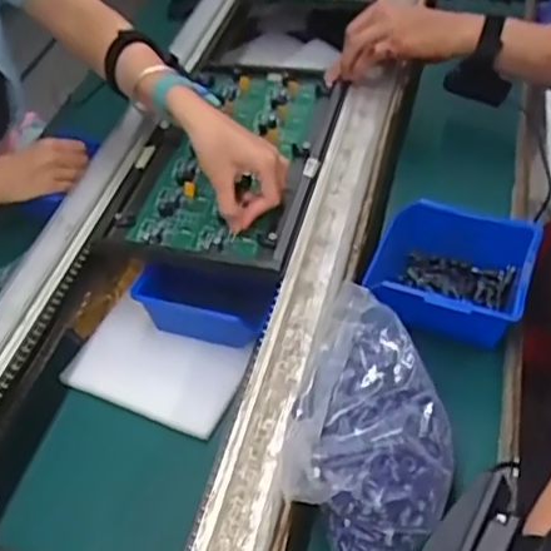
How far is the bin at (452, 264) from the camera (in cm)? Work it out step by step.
Edge pixels: (376, 252), (528, 289)
Physical size: about 13.7 cm
Size in the image = sqrt((528 - 376)^2 + (289 - 252)^2) = 156 px
Focal length: about 720 px
Depth = focal length * physical size / size in the image = 720 * 13.7 / 156 = 63.2 cm
